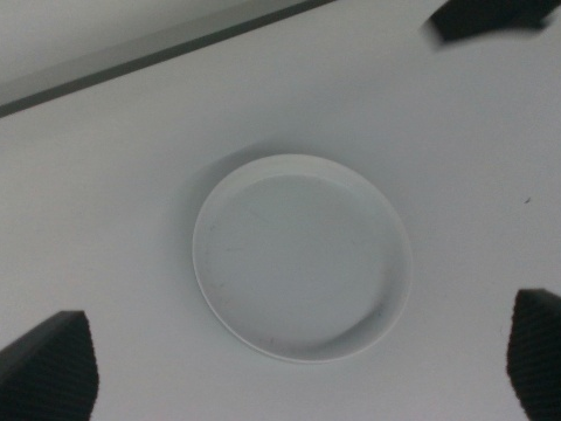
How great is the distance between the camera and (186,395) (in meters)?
0.40

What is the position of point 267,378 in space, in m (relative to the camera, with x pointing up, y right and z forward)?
(-0.131, -0.010, 0.412)

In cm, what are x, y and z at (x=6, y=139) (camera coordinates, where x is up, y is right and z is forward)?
(6.1, -23.8, 46.3)

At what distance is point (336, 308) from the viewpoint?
443 mm

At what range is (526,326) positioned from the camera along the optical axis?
4.33 inches

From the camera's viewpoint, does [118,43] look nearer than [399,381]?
No

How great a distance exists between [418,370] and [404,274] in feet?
0.27

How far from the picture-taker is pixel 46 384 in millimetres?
98

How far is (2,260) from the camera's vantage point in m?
0.41

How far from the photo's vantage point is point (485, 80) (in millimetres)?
604

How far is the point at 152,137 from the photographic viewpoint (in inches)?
19.67

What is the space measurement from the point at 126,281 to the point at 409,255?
0.804 feet

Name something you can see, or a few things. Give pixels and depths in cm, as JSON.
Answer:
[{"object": "white bowl", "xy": [302, 257], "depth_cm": 45.8}]

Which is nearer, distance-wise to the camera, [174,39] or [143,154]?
[143,154]

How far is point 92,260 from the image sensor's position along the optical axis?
0.43 metres

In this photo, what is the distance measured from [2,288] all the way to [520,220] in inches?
18.45

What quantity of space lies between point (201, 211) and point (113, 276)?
0.09m

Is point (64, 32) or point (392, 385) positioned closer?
point (392, 385)
